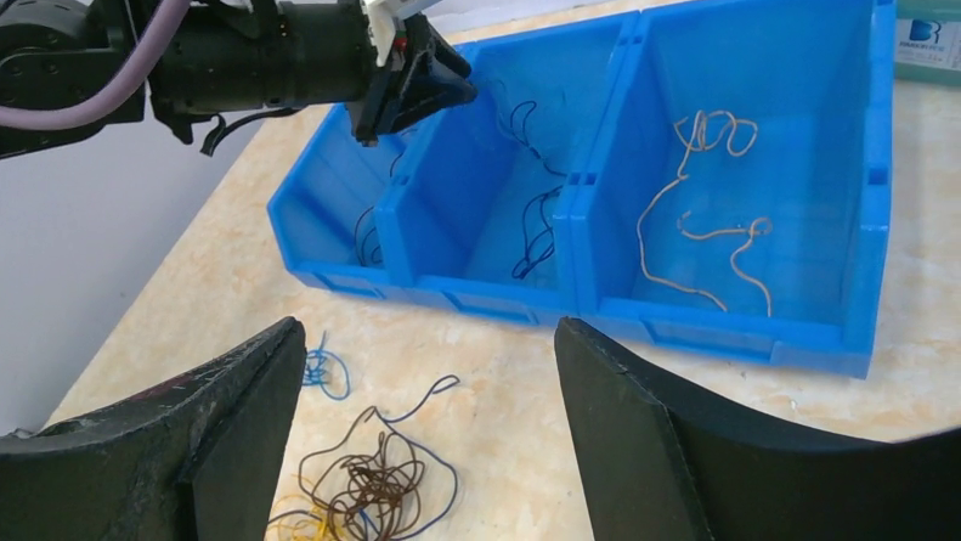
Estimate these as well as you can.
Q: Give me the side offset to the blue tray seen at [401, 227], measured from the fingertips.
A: 3.0 centimeters to the left
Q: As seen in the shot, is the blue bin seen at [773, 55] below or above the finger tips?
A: above
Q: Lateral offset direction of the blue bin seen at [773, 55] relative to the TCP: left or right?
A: right
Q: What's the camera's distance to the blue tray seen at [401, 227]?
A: roughly 40.9 centimeters
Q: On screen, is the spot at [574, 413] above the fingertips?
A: no
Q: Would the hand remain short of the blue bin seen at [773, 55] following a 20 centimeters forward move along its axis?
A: yes
